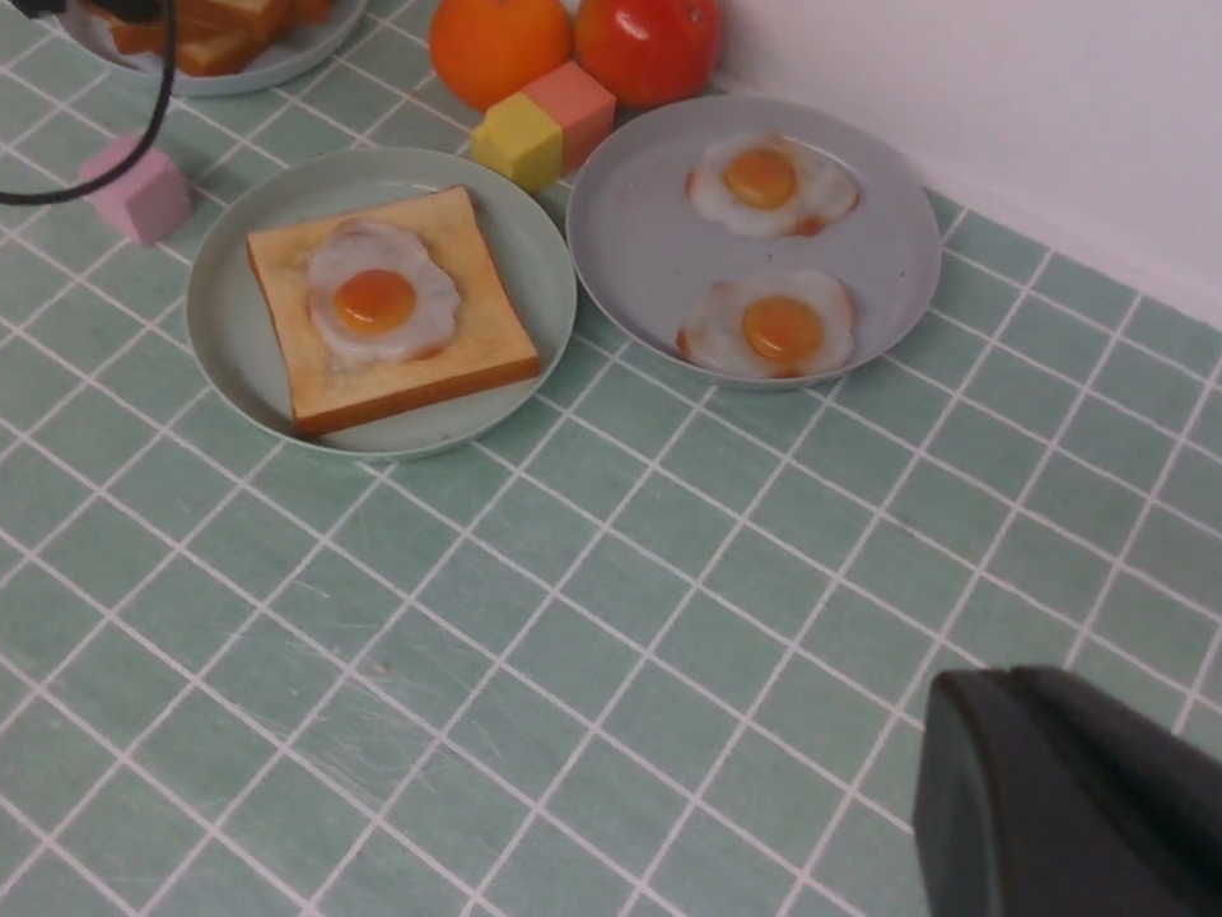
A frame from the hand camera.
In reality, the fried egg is 70 mm wide.
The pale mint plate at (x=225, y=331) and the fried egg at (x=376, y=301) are 81 mm apart.
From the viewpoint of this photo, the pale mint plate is 574 mm away.
